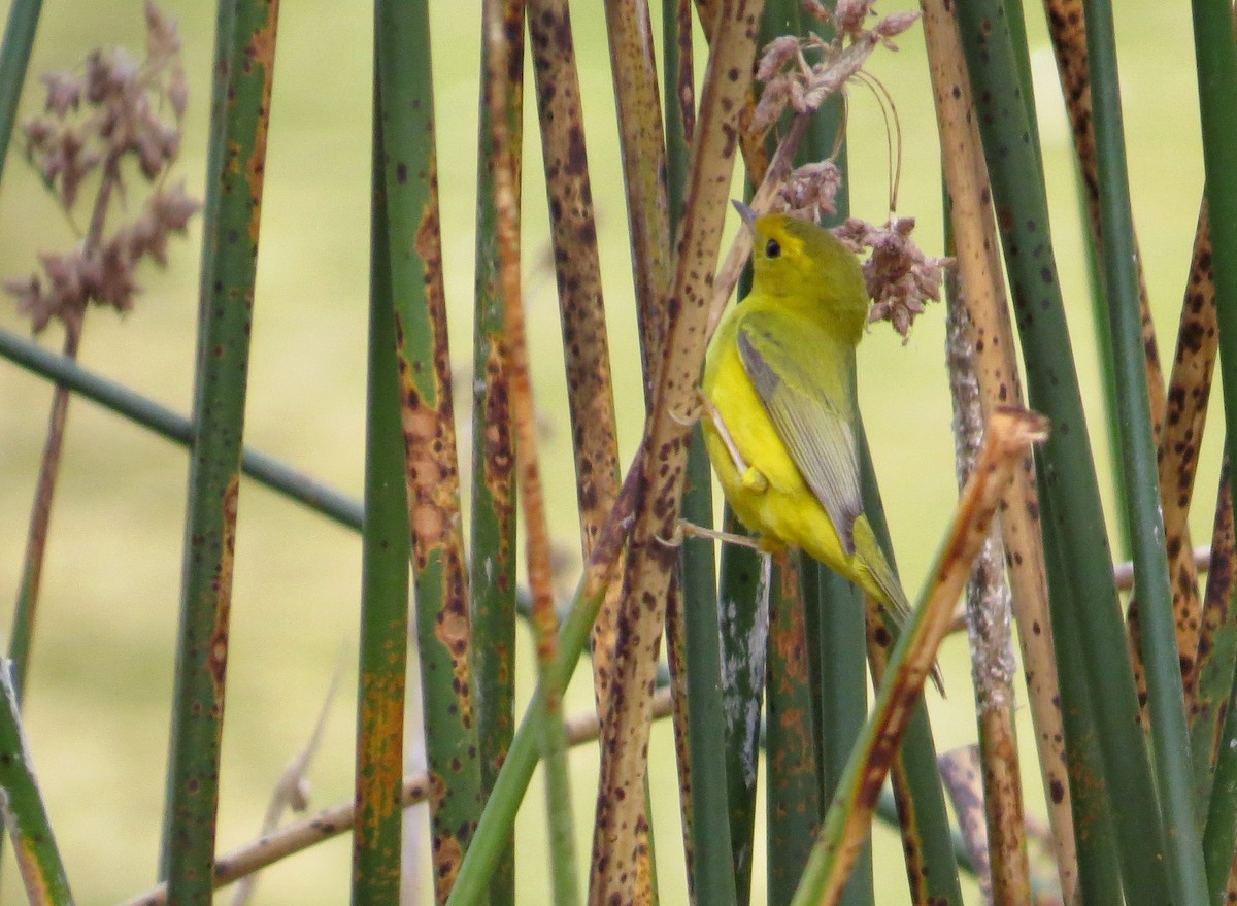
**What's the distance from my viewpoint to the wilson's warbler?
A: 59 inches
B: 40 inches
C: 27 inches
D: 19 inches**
D: 19 inches

